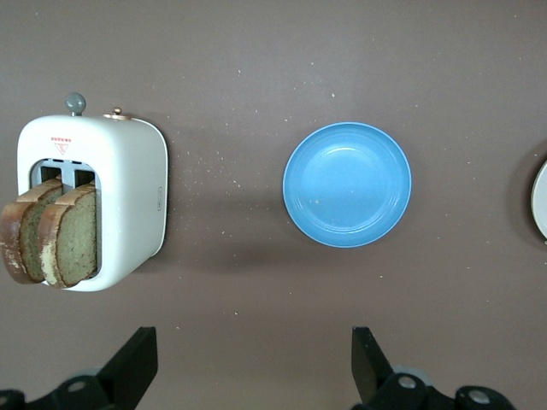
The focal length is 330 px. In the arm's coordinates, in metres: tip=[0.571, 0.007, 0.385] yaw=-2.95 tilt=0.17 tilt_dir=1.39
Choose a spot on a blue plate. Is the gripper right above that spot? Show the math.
Blue plate: at (346, 179)
Where the gripper would land: (283, 190)
Offset right in the image ≈ 0.100 m
Offset up in the image ≈ 0.012 m
Image right, in the arm's axes = (cos(yaw), sin(yaw)) = (cos(-2.95), sin(-2.95)) = (-0.982, -0.190)
Image up, in the arm's axes = (-sin(yaw), cos(yaw)) = (0.190, -0.982)
Move = offset right · image right + offset up · image up = 0.100 · (-0.982, -0.190) + 0.012 · (0.190, -0.982) = (-0.096, -0.031) m
Target = tip + move = (0.571, 0.007) + (-0.096, -0.031) = (0.475, -0.024) m
Distance to move = √((-0.096)² + (-0.031)²) = 0.101 m
Lined up (within 0.02 m)? 0.101 ≥ 0.02, so no
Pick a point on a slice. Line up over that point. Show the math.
Slice: at (20, 219)
Where the gripper would land: (283, 190)
Offset right in the image ≈ -0.263 m
Offset up in the image ≈ 0.012 m, after correcting for the viewing angle (in raw pixels, the point is below the landing spot)
Image right, in the arm's axes = (cos(yaw), sin(yaw)) = (cos(-2.95), sin(-2.95)) = (-0.982, -0.190)
Image up, in the arm's axes = (-sin(yaw), cos(yaw)) = (0.190, -0.982)
Move = offset right · image right + offset up · image up = -0.263 · (-0.982, -0.190) + 0.012 · (0.190, -0.982) = (0.261, 0.038) m
Target = tip + move = (0.571, 0.007) + (0.261, 0.038) = (0.832, 0.045) m
Distance to move = √(0.261² + 0.038²) = 0.264 m
Lined up before moving (within 0.02 m)? 0.264 ≥ 0.02, so no
